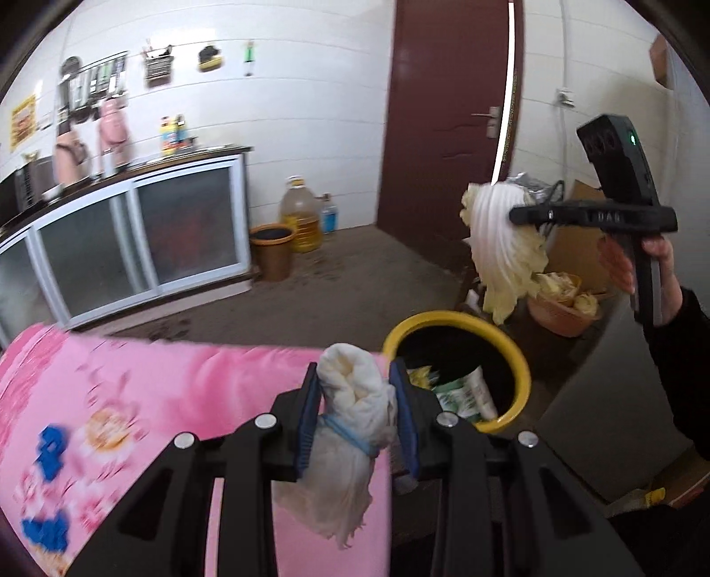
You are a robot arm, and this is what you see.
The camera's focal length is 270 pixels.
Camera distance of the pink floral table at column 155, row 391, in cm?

26.8

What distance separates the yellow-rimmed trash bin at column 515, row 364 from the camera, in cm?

43.2

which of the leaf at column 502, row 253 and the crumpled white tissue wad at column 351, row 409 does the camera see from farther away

leaf

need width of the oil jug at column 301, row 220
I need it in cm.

26.3

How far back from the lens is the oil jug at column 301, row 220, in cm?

166.2

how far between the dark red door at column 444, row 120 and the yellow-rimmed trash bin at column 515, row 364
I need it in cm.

150.4

